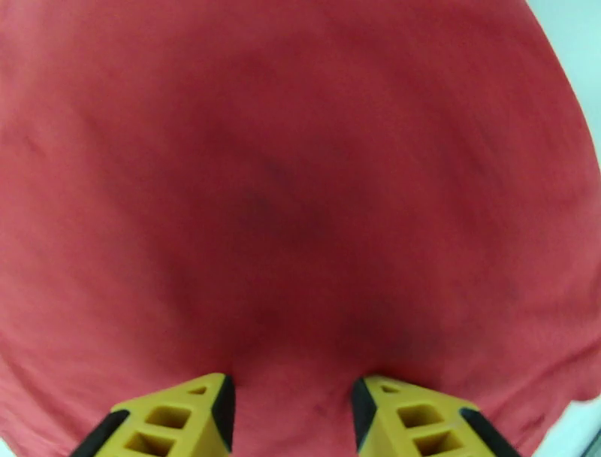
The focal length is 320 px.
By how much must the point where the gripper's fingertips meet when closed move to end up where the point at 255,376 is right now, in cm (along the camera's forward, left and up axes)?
(0.1, 1.6, 0.4)

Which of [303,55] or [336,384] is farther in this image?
[336,384]

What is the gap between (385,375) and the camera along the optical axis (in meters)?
0.089

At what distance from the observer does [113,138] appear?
0.255 feet

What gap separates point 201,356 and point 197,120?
0.230 feet

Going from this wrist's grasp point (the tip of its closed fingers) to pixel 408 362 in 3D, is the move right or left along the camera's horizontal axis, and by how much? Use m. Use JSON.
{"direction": "right", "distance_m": 0.031}

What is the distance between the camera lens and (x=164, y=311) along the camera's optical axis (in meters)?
0.089

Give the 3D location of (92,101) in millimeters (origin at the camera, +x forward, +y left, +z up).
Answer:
(75, 65, 41)

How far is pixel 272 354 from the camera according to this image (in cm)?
8.9

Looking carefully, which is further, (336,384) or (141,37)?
(336,384)

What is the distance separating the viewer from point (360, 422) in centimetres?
7.9

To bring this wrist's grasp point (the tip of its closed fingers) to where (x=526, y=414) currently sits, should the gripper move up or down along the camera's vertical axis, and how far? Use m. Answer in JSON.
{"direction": "down", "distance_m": 0.034}

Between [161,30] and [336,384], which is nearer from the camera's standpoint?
[161,30]

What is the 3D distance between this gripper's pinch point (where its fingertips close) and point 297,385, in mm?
4

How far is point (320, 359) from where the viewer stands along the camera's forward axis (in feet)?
0.289

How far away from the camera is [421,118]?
0.235 ft

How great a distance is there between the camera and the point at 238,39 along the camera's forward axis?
69mm

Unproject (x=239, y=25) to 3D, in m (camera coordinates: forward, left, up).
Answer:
(0.069, 0.016, 0.054)

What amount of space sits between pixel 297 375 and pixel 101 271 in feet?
0.236

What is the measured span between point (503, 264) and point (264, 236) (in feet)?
0.230

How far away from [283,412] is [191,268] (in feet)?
0.187

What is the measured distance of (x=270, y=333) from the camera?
0.087 meters

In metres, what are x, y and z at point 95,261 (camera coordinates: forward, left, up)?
(0.087, 0.068, -0.010)
